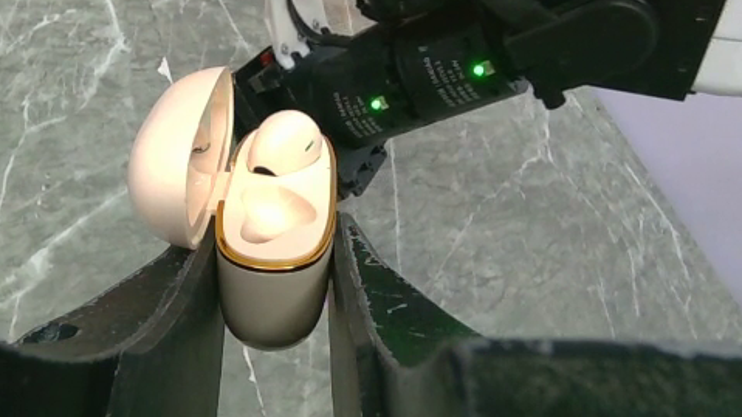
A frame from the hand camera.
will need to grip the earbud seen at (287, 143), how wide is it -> 1.5 cm
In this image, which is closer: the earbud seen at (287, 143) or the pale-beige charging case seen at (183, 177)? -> The pale-beige charging case
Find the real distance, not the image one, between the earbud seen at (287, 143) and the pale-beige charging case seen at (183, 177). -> 3.0 cm
